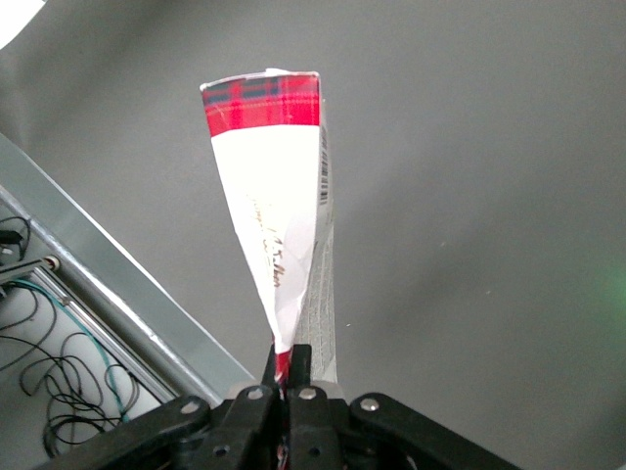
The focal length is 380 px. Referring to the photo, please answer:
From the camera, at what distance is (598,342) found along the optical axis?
636 mm

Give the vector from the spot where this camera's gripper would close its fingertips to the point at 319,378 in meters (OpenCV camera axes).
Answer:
(0.014, 0.013, 0.016)

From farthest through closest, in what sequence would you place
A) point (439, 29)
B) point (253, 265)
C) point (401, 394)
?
1. point (401, 394)
2. point (439, 29)
3. point (253, 265)

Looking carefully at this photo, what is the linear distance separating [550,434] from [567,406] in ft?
0.19

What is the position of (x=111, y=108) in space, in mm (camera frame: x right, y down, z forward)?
(-310, -201, 574)

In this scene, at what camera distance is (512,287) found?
0.62 m

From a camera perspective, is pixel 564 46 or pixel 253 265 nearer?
pixel 253 265

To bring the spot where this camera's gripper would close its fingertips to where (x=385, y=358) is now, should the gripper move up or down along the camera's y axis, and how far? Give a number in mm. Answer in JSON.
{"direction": "down", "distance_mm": 149}

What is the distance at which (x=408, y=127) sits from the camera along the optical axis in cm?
57.8

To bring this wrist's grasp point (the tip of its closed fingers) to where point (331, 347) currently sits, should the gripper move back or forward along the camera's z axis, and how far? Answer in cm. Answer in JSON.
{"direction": "forward", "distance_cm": 3.2}

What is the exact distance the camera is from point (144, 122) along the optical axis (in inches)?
22.73

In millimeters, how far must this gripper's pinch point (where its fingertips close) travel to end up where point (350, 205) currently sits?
453

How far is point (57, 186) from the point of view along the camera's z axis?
1.963 feet

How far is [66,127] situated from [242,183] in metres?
0.59

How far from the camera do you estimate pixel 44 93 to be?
0.57 m

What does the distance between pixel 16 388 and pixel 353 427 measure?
1.90 m

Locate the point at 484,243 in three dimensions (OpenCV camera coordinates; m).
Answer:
(0.271, 0.005, 0.608)

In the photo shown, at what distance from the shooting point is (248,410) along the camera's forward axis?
108 millimetres

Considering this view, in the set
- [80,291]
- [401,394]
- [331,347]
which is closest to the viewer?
[331,347]

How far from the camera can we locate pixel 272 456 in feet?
0.38

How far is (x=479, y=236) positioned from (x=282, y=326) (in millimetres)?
543

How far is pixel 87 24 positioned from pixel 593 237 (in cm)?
84.1

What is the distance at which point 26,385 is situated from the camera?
147.7 centimetres

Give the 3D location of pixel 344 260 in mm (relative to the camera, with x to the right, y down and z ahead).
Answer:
(47, 34, 614)

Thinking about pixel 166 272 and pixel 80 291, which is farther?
pixel 80 291

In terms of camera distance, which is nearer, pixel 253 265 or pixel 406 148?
pixel 253 265

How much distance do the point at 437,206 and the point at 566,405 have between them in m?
0.42
